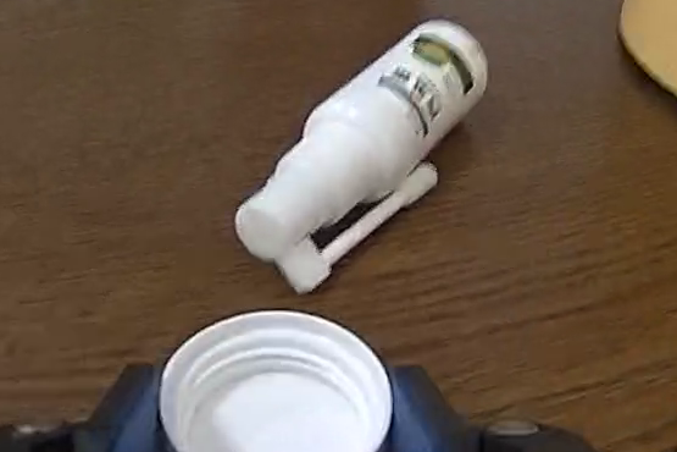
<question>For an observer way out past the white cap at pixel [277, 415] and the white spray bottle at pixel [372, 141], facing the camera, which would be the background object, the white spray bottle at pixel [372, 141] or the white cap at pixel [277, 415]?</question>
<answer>The white cap.</answer>
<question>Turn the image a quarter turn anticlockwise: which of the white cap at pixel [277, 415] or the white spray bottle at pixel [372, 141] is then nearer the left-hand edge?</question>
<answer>The white spray bottle.</answer>
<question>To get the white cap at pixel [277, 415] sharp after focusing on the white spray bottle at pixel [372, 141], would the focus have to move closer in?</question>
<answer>Yes.</answer>
